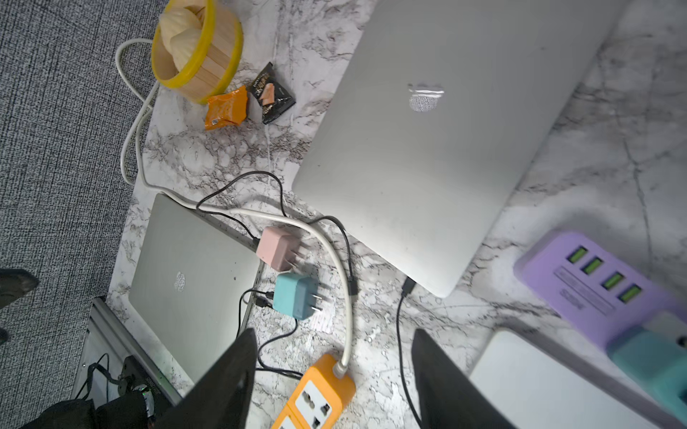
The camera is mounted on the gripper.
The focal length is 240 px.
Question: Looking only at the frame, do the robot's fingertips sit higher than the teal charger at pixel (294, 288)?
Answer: No.

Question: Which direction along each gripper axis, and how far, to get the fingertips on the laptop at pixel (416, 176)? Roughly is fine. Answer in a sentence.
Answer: The move is 0.08 m to the right, 0.01 m up and 0.17 m forward.

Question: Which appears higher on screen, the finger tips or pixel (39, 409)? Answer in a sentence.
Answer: In the photo, the finger tips appear higher than pixel (39, 409).

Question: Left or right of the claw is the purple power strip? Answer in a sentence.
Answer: Pretty sure it's right.

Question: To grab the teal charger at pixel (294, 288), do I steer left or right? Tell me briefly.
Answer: From what I can see, left.

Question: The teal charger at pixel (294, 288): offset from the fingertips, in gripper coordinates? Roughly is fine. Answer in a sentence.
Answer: The fingertips will meet the teal charger at pixel (294, 288) after a gripper-frame move of 0.05 m to the left, 0.11 m down and 0.15 m forward.

